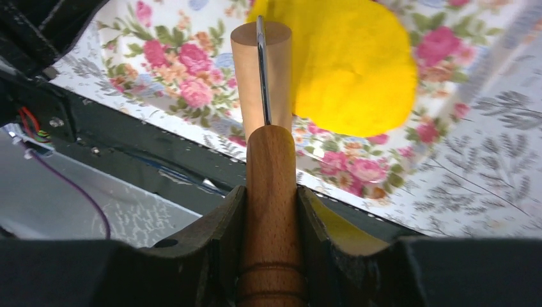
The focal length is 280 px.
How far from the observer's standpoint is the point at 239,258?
3.76 inches

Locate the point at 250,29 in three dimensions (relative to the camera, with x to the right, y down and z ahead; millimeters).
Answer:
(-15, -81, 174)

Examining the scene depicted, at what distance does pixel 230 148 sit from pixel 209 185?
69mm

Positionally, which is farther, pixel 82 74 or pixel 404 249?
pixel 82 74

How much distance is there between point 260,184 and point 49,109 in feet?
1.155

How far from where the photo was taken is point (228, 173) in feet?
1.046

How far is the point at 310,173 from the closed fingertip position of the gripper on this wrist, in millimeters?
134

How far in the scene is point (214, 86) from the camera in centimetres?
25.4

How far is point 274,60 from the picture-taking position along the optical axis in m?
0.170

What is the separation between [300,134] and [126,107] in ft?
0.655

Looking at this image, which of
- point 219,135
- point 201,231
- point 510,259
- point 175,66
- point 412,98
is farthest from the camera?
point 219,135

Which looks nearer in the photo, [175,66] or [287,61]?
[287,61]

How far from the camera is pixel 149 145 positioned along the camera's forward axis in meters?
0.334

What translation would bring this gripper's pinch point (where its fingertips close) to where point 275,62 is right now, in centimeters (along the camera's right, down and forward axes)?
(0.2, -7.7, 2.2)

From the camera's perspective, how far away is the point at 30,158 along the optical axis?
0.441 metres

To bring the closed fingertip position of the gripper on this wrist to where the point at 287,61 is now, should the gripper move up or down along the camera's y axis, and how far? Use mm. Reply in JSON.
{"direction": "up", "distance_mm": 80}

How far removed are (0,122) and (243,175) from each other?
31.3cm

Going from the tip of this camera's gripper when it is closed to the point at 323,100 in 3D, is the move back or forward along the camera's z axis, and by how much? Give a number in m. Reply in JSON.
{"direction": "forward", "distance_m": 0.071}

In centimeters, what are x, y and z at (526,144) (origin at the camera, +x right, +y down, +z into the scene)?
(18.8, -0.9, 20.3)

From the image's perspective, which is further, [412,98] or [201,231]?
[412,98]

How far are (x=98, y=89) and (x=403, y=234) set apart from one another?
369 mm

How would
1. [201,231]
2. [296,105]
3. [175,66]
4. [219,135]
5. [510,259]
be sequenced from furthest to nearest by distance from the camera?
[219,135] → [175,66] → [296,105] → [201,231] → [510,259]

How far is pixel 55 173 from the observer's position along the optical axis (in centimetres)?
43.0

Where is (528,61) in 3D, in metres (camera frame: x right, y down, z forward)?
(0.162, -0.060, 0.174)

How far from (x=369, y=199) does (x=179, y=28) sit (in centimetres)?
23.8

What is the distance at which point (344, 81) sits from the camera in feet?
0.675

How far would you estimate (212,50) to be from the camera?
0.233 m
